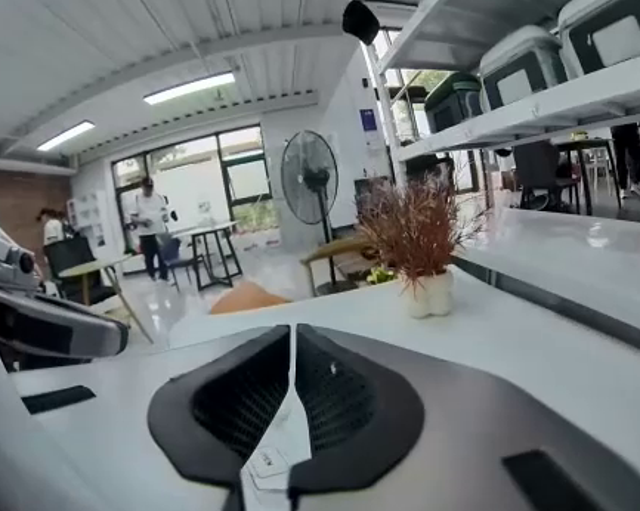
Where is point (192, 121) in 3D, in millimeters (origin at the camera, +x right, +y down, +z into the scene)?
(-2332, -2429, 3234)

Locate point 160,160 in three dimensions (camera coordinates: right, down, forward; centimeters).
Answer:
(-325.4, -186.9, 358.5)

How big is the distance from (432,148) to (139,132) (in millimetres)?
4970

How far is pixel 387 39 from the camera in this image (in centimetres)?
353.3

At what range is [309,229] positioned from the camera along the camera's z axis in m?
3.954

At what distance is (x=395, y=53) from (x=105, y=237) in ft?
17.169

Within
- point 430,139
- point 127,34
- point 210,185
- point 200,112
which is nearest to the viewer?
point 430,139

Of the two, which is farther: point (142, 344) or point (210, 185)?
point (210, 185)

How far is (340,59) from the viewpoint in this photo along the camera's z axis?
7.610ft

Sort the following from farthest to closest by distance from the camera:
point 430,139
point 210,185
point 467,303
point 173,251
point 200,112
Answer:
point 210,185 > point 200,112 > point 173,251 > point 430,139 > point 467,303

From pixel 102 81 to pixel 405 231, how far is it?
351.3cm

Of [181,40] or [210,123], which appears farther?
[210,123]

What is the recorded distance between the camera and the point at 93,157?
295.5cm

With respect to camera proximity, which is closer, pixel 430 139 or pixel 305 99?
pixel 430 139

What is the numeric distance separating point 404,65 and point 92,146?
560.5 centimetres

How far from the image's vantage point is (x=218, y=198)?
3992mm

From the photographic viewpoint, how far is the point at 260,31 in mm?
1644

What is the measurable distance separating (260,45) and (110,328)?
2.836 meters

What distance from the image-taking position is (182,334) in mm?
445

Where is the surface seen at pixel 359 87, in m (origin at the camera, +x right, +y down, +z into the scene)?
(0.885, -3.284, 3.676)

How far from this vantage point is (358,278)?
7.244ft

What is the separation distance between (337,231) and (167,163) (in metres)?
3.709

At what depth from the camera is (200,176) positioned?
3.831 m
